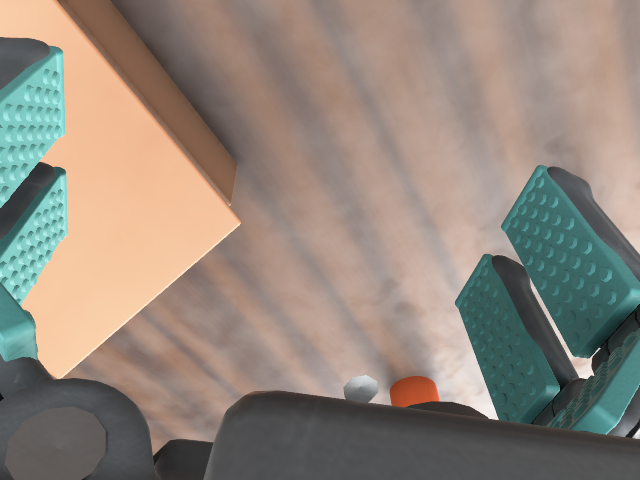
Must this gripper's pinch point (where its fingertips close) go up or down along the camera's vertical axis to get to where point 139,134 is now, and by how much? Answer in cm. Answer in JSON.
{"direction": "up", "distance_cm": 3.7}

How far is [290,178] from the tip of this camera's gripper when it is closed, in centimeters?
20.6

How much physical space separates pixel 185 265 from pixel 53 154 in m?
0.081

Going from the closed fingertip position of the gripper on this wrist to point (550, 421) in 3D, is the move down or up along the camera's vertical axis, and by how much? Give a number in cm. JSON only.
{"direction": "down", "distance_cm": 5.0}

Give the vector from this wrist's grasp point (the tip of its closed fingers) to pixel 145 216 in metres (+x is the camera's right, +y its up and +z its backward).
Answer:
(-0.077, 0.000, -0.115)

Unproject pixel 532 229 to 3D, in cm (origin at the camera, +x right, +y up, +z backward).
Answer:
(5.2, 0.3, -12.8)

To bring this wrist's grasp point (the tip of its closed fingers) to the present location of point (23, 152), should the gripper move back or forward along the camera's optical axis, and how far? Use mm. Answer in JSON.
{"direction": "back", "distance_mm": 36}

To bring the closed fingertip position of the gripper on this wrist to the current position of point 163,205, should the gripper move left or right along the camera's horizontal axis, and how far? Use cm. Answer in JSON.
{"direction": "left", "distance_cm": 6.9}

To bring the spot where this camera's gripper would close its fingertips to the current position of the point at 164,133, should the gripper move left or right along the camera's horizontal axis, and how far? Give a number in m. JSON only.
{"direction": "left", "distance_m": 0.066}

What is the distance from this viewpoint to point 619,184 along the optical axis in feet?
1.149

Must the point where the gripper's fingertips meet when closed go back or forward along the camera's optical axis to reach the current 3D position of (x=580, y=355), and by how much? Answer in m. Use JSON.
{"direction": "back", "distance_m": 0.028}

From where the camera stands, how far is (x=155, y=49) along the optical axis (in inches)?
11.23

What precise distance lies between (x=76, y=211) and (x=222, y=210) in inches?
2.68

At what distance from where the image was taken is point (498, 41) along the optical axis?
0.289m

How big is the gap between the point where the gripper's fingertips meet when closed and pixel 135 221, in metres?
0.140

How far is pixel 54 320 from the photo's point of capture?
247 millimetres

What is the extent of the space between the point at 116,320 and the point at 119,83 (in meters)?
0.115

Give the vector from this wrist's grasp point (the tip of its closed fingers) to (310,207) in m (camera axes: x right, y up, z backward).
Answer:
(0.000, 0.011, -0.219)

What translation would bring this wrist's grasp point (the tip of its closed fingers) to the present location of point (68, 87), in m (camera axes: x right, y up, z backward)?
(-0.098, 0.053, -0.082)

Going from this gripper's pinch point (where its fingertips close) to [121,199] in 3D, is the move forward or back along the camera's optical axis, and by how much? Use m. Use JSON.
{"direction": "forward", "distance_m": 0.107}
